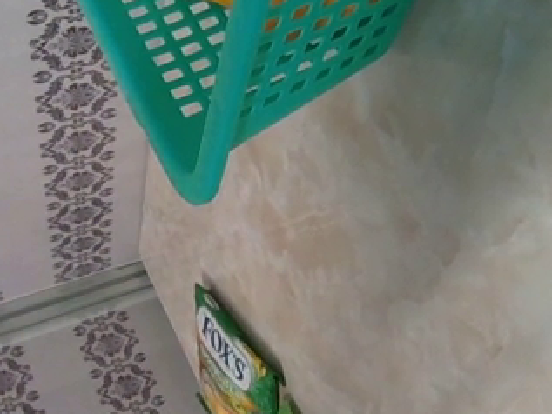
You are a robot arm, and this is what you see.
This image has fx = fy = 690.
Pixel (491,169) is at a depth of 278 millimeters.
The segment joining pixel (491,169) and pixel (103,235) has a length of 575 millimeters.
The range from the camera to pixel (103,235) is 777 millimeters.
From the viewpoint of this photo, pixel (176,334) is 849 millimeters away.
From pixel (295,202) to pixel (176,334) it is 466 millimeters.
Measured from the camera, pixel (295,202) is 435 millimeters away.
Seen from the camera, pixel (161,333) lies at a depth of 847 millimeters.
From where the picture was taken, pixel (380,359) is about 393 millimeters away.
